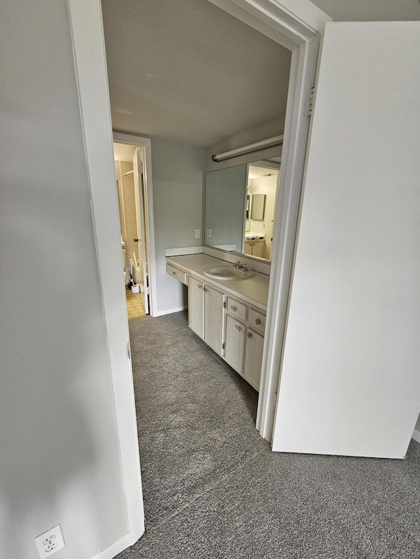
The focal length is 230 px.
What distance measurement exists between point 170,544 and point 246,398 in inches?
39.6

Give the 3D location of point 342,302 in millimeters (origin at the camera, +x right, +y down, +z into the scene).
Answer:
(677, 118, 1199)

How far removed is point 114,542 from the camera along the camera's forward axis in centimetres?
101

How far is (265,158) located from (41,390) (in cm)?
238

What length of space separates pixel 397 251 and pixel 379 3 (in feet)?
3.68

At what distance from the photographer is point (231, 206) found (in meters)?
2.81

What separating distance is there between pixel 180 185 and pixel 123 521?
3.07 metres

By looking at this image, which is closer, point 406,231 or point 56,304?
point 56,304

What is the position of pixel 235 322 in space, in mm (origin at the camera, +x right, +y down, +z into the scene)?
(213, 350, 1923)

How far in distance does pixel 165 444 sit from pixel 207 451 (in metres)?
0.28

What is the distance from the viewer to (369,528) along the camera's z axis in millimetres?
1134

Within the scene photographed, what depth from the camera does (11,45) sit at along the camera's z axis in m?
0.53

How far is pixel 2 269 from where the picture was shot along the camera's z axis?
61 cm

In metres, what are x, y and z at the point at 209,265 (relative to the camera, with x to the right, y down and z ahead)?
(0.00, -0.17, 2.76)

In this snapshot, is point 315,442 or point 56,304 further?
point 315,442

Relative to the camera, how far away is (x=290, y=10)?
0.90m

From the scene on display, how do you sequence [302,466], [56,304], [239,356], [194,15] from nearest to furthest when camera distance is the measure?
[56,304] < [194,15] < [302,466] < [239,356]

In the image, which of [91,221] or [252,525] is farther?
[252,525]

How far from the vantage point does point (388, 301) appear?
119 centimetres

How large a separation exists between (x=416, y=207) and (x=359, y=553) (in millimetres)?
1578

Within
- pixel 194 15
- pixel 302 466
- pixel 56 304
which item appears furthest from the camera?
pixel 302 466

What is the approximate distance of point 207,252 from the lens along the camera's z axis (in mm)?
3340

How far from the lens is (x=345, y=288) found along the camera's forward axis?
3.87ft
